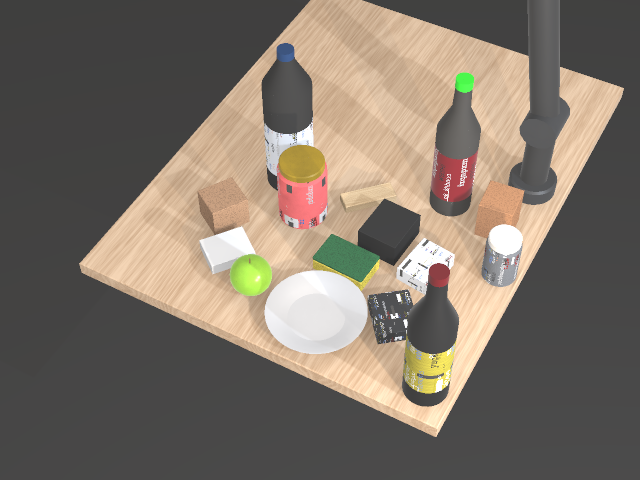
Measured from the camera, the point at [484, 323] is 186 centimetres away.
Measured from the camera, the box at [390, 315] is 184 centimetres away.
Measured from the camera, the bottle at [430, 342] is 162 centimetres away.
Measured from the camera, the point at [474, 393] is 282 centimetres away.
